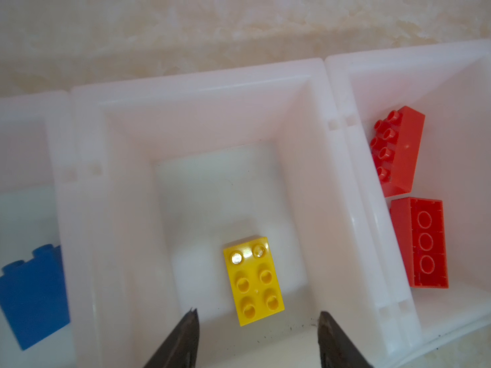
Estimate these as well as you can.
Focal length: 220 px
The yellow lego seen at (248, 257) has a depth from the camera of 152 mm.
In this photo, of the red lego seen at (416, 214) and the blue lego seen at (29, 291), the one closer to the camera is the blue lego.
For the yellow lego seen at (248, 257), the width is 31 mm.
